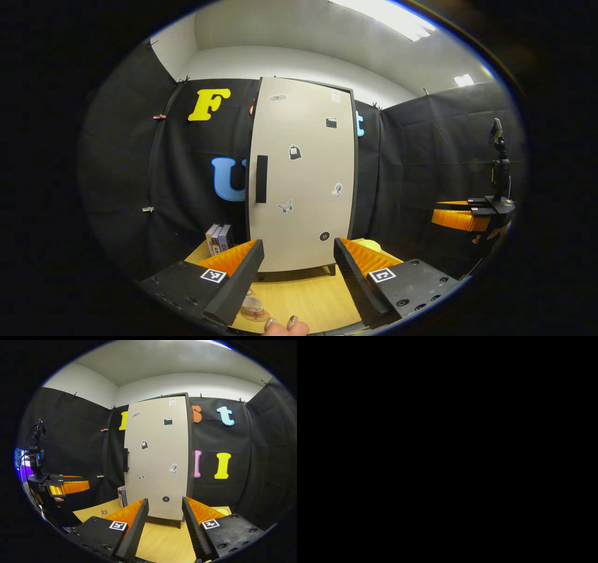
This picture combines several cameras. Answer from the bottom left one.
Prompt: How far back from the lens is the cabinet door located at x=157, y=457 in cm? Reply in plain English.
Response: I'd say 48.6 centimetres.

Prompt: For this image, determine the depth of pixel x=183, y=396. Give it in cm. Reply in plain English.
Response: It's roughly 44.2 centimetres from the lens.

Prompt: If I drew a straight line from the cabinet door located at x=157, y=457 to pixel x=183, y=396, how long would it be in cm? Reply in plain English.
Response: I get 40.7 centimetres.

Prompt: Pick the farther one: pixel x=242, y=483 or pixel x=190, y=488. Reply in plain English.
Response: Pixel x=242, y=483 is farther.

Prompt: How much farther from the viewer is pixel x=115, y=437 than pixel x=228, y=481 in cm? Reply in plain English.
Response: Around 59.4 centimetres deeper.

Prompt: please estimate depth for pixel x=168, y=409
Give it in cm. Reply in plain English.
Response: Roughly 47.9 centimetres.

Prompt: Pixel x=140, y=436: less than 20 centimetres from camera?
Response: No

Prompt: Straight-line distance, pixel x=242, y=483 to pixel x=190, y=488 in cm? Reply in plain English.
Response: 77.8 centimetres

